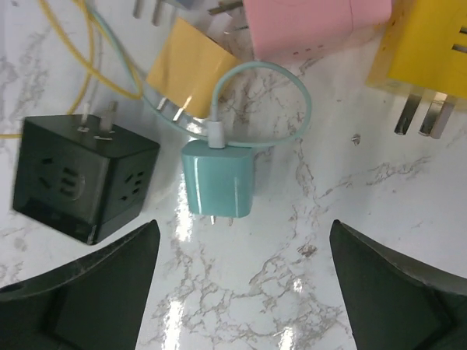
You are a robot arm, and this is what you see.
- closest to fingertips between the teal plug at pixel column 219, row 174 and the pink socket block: The teal plug
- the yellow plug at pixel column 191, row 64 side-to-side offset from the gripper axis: Left by 3 cm
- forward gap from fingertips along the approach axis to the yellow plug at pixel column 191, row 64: 8 cm
